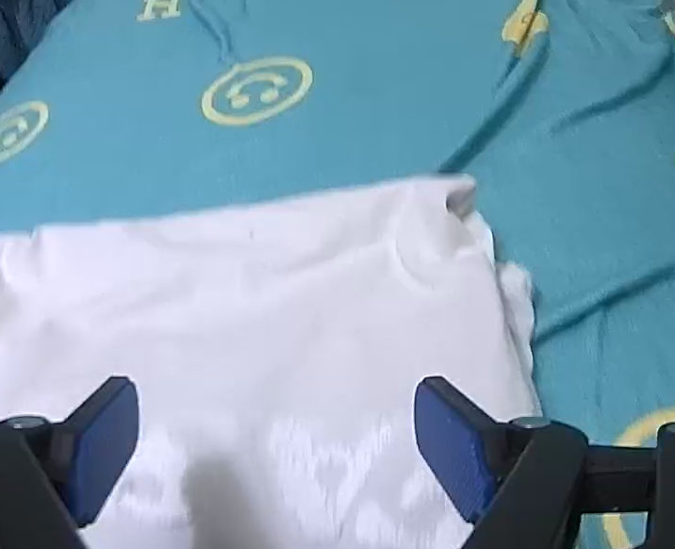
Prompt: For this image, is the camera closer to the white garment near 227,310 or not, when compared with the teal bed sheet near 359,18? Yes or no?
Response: Yes.

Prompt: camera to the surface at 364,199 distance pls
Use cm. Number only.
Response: 30.8

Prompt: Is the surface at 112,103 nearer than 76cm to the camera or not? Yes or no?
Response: Yes.

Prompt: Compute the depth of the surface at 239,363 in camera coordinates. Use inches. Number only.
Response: 10.3

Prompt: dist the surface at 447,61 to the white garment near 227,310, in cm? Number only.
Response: 24.9

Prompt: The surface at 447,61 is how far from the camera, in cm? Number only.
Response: 43.9

